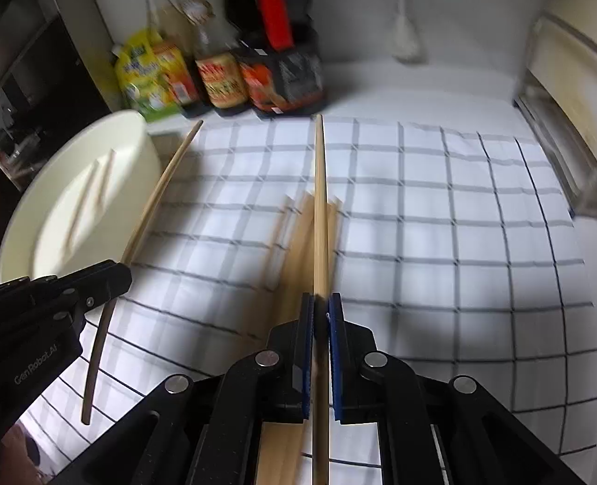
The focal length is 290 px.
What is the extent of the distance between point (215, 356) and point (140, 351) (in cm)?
7.8

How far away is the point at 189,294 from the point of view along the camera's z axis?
0.233m

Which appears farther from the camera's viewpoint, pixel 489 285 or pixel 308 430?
pixel 489 285

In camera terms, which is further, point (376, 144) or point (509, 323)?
point (376, 144)

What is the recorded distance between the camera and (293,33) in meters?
0.247

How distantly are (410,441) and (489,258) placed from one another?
195mm

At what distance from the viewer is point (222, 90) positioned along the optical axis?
33.8 centimetres

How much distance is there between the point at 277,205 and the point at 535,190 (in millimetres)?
256

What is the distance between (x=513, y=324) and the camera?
159 millimetres

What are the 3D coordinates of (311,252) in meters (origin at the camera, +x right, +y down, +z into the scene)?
(0.011, 0.008, 0.230)

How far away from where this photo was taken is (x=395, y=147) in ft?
0.860

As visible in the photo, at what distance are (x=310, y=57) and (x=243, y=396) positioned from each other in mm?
329

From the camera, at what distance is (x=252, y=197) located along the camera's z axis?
0.278 metres

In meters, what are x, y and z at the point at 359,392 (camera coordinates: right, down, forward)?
(0.016, 0.042, 0.070)

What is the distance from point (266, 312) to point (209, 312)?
0.163 feet

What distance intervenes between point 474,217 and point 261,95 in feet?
0.889

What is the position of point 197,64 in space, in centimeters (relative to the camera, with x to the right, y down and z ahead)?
(-14.0, -23.7, 31.4)

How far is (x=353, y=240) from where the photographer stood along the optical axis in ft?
0.757

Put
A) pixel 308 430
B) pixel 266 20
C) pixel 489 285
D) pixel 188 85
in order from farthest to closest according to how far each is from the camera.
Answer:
1. pixel 188 85
2. pixel 266 20
3. pixel 489 285
4. pixel 308 430

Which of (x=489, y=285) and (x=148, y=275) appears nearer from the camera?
(x=489, y=285)

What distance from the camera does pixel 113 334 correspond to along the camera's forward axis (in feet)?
0.737

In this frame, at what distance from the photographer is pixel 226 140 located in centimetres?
31.9

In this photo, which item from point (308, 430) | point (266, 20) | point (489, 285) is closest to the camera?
point (308, 430)
